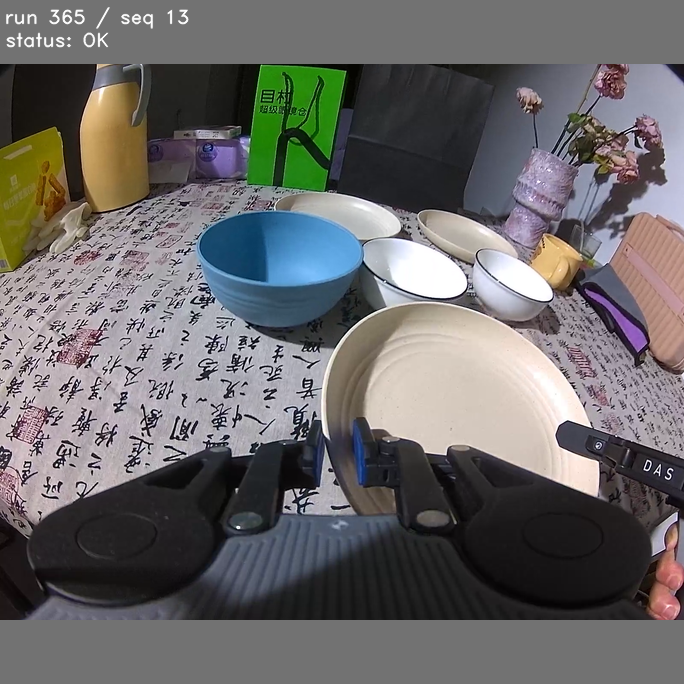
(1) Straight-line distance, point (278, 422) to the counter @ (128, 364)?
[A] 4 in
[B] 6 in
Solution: B
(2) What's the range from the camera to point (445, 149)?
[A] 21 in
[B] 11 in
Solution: A
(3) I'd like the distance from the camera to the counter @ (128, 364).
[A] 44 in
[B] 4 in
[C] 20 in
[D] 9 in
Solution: D
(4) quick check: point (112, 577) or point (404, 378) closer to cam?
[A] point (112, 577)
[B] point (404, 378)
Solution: A
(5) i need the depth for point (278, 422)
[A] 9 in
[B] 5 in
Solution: A
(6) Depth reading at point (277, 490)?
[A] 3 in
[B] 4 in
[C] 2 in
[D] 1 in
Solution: A
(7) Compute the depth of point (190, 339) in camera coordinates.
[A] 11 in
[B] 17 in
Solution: A
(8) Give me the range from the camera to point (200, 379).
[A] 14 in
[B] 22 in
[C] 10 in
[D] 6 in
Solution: C
